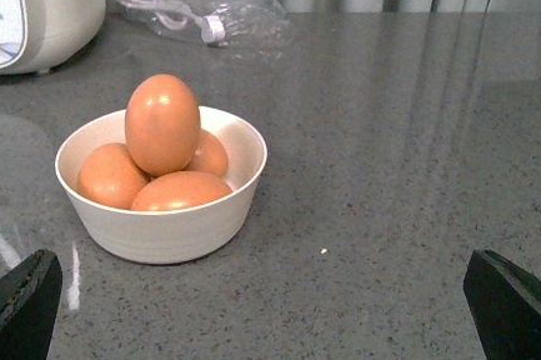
In camera coordinates, the egg at pixel column 164, row 118 has a depth of ten inches.
